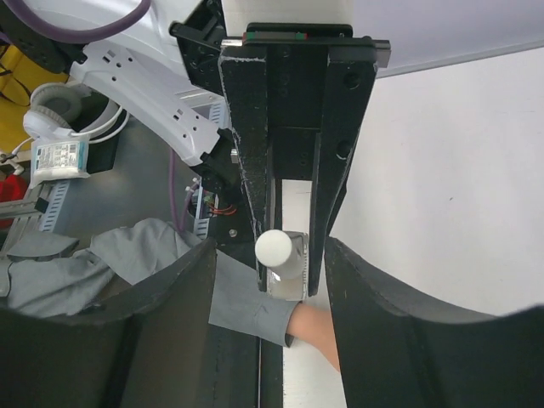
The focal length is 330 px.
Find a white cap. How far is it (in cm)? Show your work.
Position in the image: (274, 244)
Edge pixels: (273, 229), (273, 267)
Apparent span = 267 - 229 = 38 px
Real span ≈ 1.8 cm
Distance from the camera = focal length * real span / apparent span = 330 * 1.8 / 38 = 15.6 cm
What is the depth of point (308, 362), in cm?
45.7
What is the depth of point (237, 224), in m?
0.580
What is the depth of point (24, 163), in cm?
207.8
